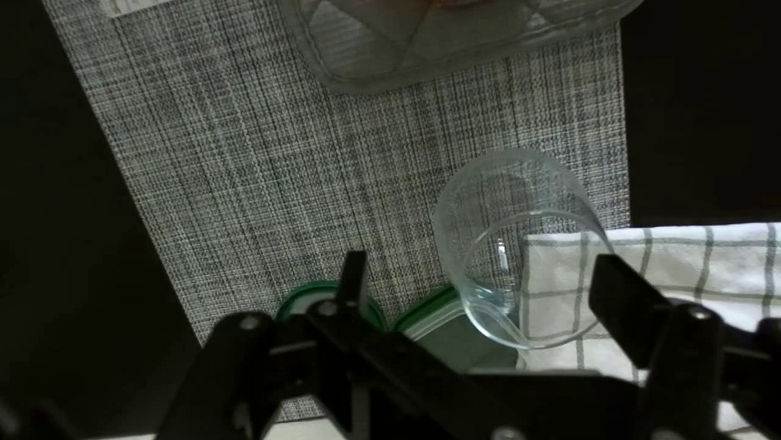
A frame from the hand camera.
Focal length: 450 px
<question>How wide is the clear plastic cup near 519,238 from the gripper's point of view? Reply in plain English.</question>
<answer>It measures about 0.107 m.</answer>
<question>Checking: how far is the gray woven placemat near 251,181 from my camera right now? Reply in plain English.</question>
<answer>Around 0.306 m.</answer>
